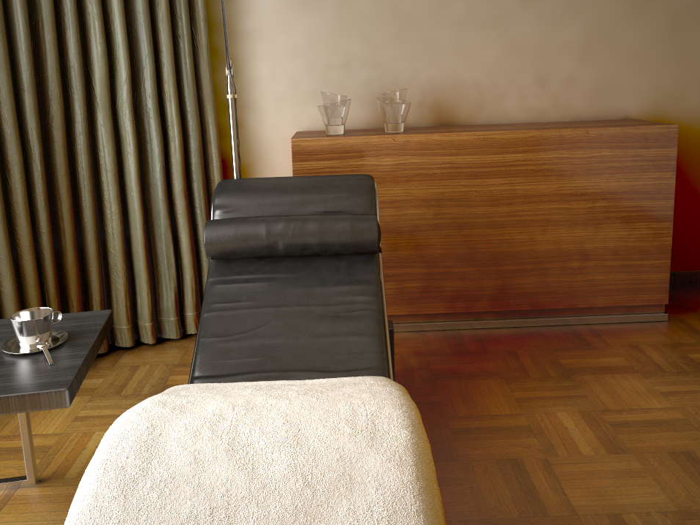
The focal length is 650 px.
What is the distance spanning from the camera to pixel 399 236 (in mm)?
2848

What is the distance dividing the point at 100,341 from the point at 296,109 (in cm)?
175

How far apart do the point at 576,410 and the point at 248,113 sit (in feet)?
6.45

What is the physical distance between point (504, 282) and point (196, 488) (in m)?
2.06

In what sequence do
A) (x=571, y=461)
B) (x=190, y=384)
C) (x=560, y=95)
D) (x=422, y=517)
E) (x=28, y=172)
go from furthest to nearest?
(x=560, y=95) > (x=28, y=172) > (x=571, y=461) > (x=190, y=384) > (x=422, y=517)

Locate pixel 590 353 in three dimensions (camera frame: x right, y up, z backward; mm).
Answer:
(985, -370, -2691)

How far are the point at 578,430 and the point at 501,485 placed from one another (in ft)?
1.35

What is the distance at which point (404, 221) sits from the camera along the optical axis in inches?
112

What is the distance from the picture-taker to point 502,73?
3087 millimetres

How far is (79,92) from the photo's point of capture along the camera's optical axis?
2499 mm

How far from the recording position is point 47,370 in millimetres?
1482

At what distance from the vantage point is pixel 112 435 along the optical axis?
4.04ft

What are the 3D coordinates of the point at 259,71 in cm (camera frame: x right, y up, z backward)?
(-44, 93, -306)

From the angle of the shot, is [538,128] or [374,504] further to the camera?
[538,128]

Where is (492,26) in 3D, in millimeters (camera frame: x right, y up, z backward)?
(686, 1135, -3023)

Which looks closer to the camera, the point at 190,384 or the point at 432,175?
the point at 190,384

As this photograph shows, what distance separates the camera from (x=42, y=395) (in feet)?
4.55

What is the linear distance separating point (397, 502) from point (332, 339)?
87 centimetres

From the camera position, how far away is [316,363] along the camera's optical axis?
6.14 ft

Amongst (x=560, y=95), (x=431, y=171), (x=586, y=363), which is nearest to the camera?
(x=586, y=363)

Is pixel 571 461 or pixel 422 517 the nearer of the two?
pixel 422 517

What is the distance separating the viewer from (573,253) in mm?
2885

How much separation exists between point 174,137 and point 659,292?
2.28 metres
